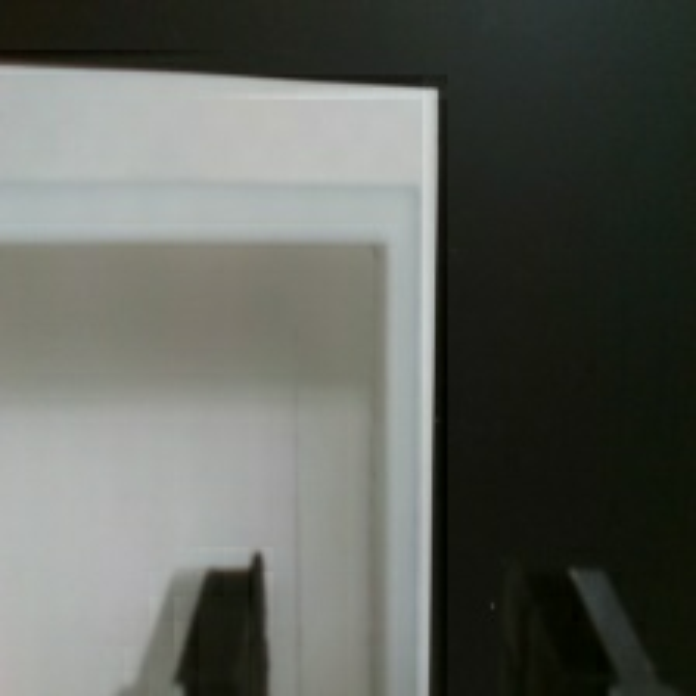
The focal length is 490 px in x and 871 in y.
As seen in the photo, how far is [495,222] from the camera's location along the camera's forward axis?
18.3cm

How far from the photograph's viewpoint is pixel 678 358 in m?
0.191

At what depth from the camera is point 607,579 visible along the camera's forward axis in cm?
19.4

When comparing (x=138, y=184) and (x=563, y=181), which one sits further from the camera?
(x=563, y=181)

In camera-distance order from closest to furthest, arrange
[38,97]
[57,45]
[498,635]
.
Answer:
[38,97] < [57,45] < [498,635]

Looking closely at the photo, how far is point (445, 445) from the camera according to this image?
7.34 inches

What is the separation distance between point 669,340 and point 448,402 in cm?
8.7

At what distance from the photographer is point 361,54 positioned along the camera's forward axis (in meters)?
0.176

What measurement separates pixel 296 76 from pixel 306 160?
1.36 inches

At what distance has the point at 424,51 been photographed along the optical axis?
0.178m

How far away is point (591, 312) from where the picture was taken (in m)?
0.188

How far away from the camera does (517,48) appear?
180 mm

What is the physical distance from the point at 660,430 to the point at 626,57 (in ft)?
0.268

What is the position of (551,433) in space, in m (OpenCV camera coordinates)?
(0.076, 0.020, 0.189)

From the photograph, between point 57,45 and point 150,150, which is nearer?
point 150,150

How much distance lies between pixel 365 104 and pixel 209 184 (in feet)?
0.160

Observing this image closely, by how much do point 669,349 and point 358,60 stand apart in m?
0.135

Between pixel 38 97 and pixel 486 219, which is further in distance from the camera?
pixel 486 219

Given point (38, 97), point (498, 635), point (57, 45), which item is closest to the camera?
point (38, 97)

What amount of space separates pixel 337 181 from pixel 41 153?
0.085 meters

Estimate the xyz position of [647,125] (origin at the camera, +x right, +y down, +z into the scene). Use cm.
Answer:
(11.0, -4.6, 18.5)

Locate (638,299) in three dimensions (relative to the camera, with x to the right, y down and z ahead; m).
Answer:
(0.109, -0.009, 0.189)

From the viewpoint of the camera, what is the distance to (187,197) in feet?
0.481
